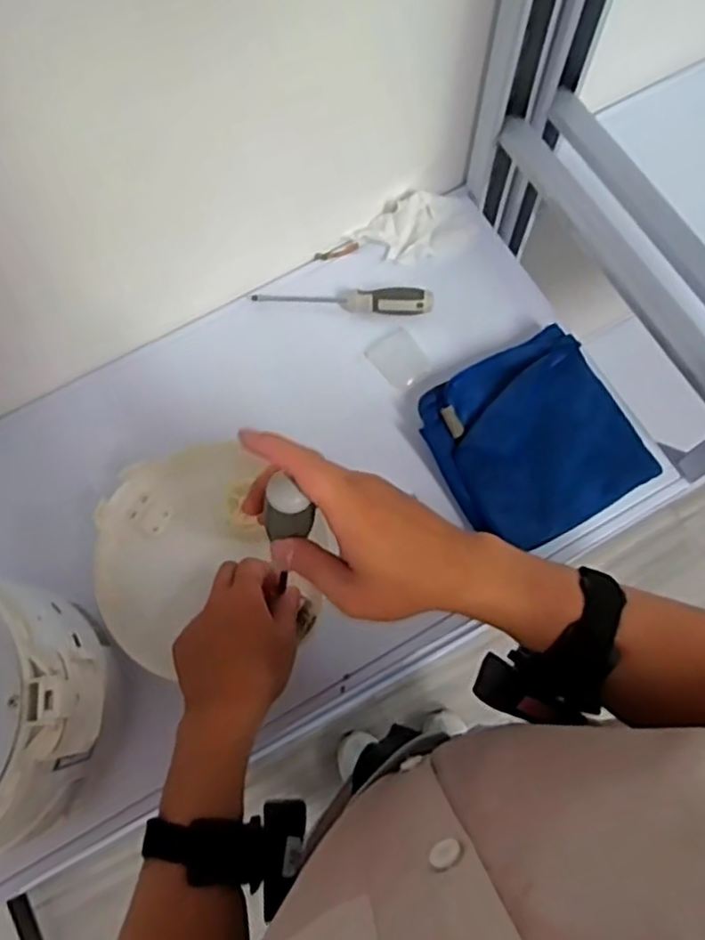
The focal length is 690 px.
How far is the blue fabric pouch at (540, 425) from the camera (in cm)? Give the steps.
Opposite edges: (481, 360), (583, 523)
Real size across the line of sight ≈ 18.1 cm
Size in the image = √((583 − 481)² + (523 − 360)²) = 192 px
Depth = focal length × real size ÷ size in the image = 690 × 18.1 ÷ 192 = 65.0 cm
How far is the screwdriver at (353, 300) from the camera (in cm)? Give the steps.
Opposite edges: (251, 301), (433, 301)
Real size across the line of sight ≈ 18.7 cm
Size in the image = 433 − 251 = 182 px
Depth = focal length × real size ÷ size in the image = 690 × 18.7 ÷ 182 = 70.9 cm
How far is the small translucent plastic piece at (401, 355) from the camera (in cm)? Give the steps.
Opposite edges: (378, 339), (412, 384)
Real size across the line of sight ≈ 5.8 cm
Size in the image = √((412 − 378)² + (384 − 339)²) = 56 px
Depth = focal length × real size ÷ size in the image = 690 × 5.8 ÷ 56 = 71.5 cm
